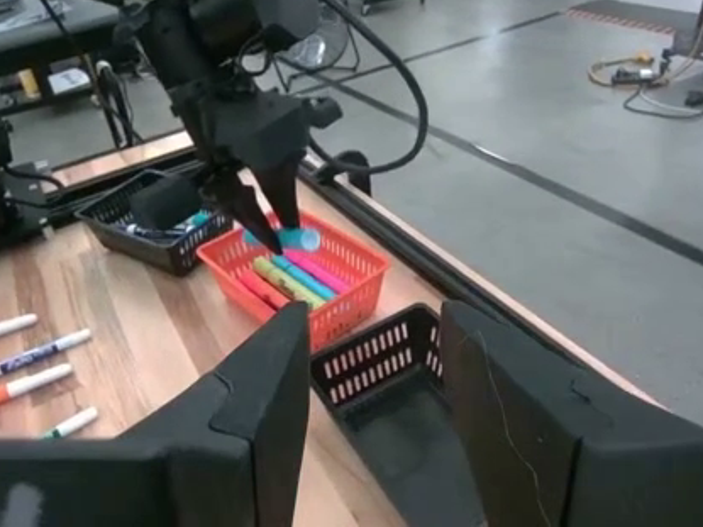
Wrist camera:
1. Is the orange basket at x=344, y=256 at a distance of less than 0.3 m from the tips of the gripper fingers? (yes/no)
No.
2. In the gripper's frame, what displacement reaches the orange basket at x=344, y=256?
Right: 0.010 m / down: 0.154 m / forward: 0.376 m.
